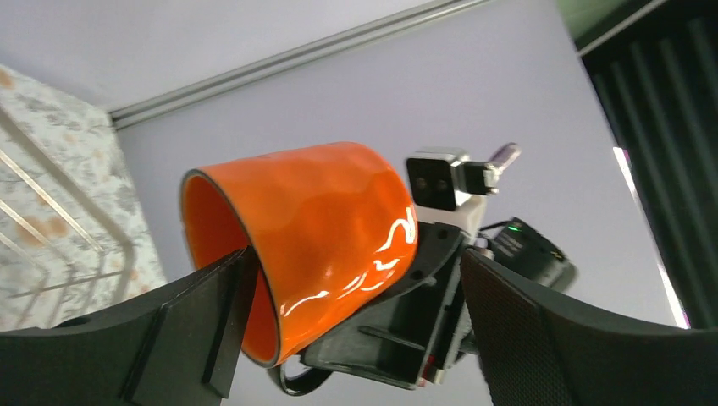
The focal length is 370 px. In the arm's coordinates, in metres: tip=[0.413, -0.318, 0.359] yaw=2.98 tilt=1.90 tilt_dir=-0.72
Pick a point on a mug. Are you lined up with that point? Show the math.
Mug: pixel (313, 220)
Spot straight below the gripper: left of the picture
Gap right in the picture ≈ -0.016 m, after correcting for the viewing angle (in raw pixels, the point is right of the landing spot)
Gap up in the picture ≈ -0.014 m
Picture right, in the arm's axes = (cos(yaw), sin(yaw)) = (cos(2.98), sin(2.98)) = (-0.987, 0.161)
Picture up, in the arm's axes = (-sin(yaw), cos(yaw)) = (-0.161, -0.987)
Move = gap right × picture right + gap up × picture up = -0.016 × (-0.987, 0.161) + (-0.014) × (-0.161, -0.987) = (0.018, 0.011) m
Goal = tip + move = (0.413, -0.318) + (0.018, 0.011) = (0.431, -0.307) m
Length of the move = √(0.018² + 0.011²) = 0.021 m
Lined up (within 0.02 m)? 0.021 ≥ 0.02, so no
